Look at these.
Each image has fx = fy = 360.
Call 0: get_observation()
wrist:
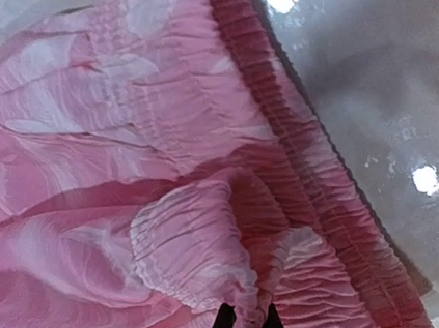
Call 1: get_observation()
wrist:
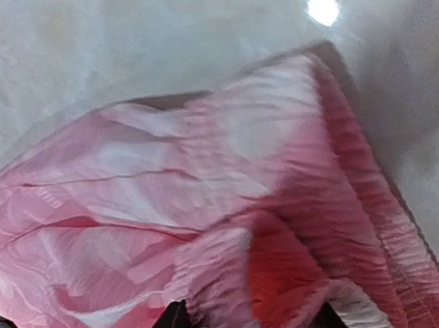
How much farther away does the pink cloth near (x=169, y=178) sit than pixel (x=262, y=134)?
The pink cloth near (x=169, y=178) is farther by 22mm.

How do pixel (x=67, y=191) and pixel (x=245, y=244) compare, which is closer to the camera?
Pixel (x=245, y=244), it seems.

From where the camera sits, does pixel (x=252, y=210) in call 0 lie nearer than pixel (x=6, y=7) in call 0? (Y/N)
Y.

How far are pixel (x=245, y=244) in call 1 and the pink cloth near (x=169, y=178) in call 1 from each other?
They're about 40mm apart.

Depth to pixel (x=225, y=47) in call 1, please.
Estimated at 102mm.

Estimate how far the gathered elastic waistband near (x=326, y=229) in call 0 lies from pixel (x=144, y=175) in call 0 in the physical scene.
About 70mm.

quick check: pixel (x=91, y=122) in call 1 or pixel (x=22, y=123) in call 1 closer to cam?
Pixel (x=91, y=122) in call 1 is closer.

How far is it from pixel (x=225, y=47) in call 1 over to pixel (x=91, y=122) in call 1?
It's about 69mm.

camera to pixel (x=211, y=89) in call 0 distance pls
It's roughly 105mm from the lens.

